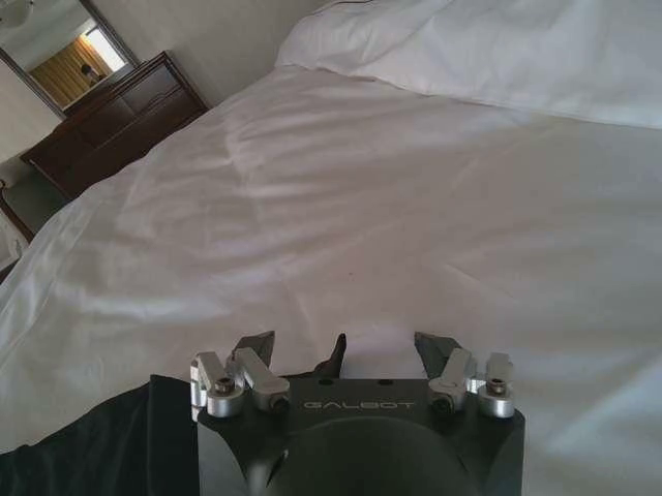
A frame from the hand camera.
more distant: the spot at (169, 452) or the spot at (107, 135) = the spot at (107, 135)
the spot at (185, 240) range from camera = 54.5 cm
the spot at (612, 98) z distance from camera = 27.2 cm
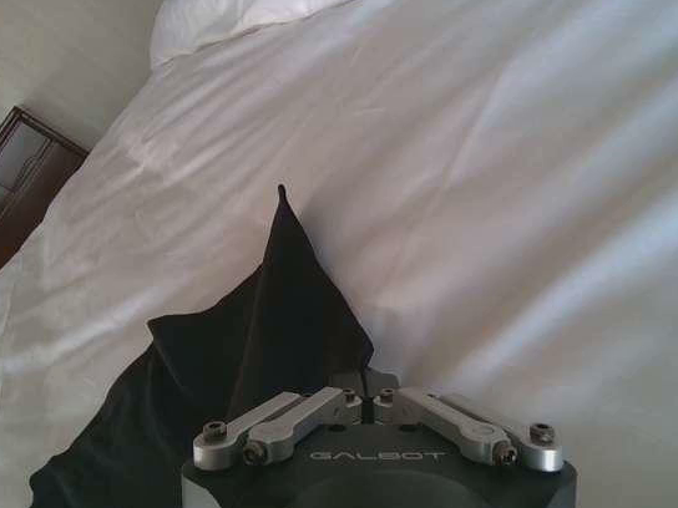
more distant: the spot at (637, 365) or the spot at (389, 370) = the spot at (389, 370)
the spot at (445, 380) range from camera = 20.4 cm
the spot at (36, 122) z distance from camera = 259.9 cm
